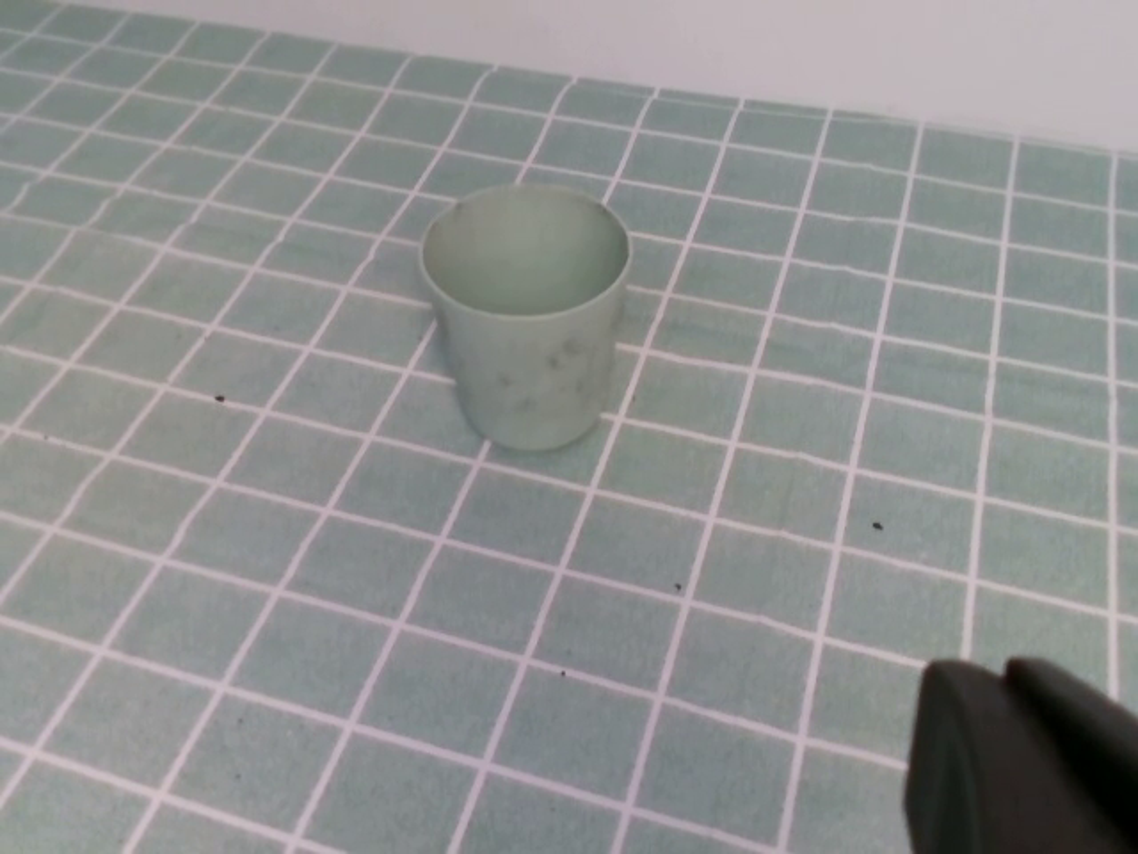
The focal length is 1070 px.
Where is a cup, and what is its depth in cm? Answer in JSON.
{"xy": [527, 340], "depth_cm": 37.4}
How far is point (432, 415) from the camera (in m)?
0.458
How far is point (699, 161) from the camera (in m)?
0.570
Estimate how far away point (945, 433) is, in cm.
44.6
